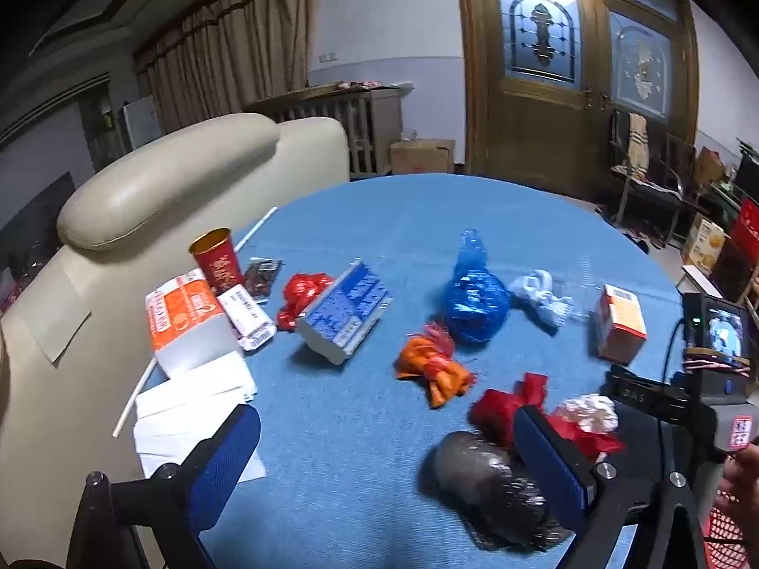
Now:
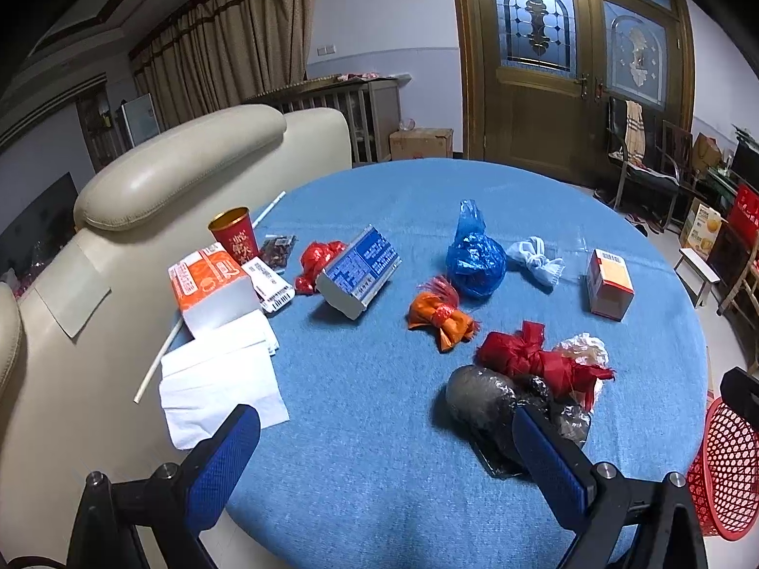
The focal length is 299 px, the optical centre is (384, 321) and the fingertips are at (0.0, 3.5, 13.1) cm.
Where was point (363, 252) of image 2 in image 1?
[349, 291]
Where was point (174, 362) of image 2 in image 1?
[149, 403]
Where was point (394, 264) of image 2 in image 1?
[384, 303]
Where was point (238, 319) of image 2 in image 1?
[213, 361]
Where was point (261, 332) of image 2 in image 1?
[236, 378]
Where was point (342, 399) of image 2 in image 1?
[322, 457]
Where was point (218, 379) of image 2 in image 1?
[191, 427]
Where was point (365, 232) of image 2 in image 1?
[352, 267]
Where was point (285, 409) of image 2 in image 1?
[261, 464]
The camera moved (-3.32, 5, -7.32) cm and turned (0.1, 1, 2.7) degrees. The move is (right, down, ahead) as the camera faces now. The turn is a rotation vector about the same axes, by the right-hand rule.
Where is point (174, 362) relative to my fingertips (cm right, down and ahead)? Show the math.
Match in image 1: (149, 403)
Lens distortion: too large to triangulate
Depth by eye ≈ 25.6 cm
Right of the camera ≈ -22.0 cm
Down from the camera ≈ 4.2 cm
From the fingertips = (right, down, depth) − fingertips = (-22.0, 4.2, 25.6) − (0.0, 3.5, 13.1) = (-22.0, 0.7, 12.5) cm
Between the fingers? no
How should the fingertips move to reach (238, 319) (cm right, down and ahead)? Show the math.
Match in image 1: (213, 361)
Lens distortion: too large to triangulate
Depth by eye ≈ 28.9 cm
Right of the camera ≈ -15.3 cm
Down from the camera ≈ -0.2 cm
From the fingertips = (right, down, depth) − fingertips = (-15.3, -0.2, 28.9) − (0.0, 3.5, 13.1) = (-15.3, -3.7, 15.8) cm
Between the fingers? no
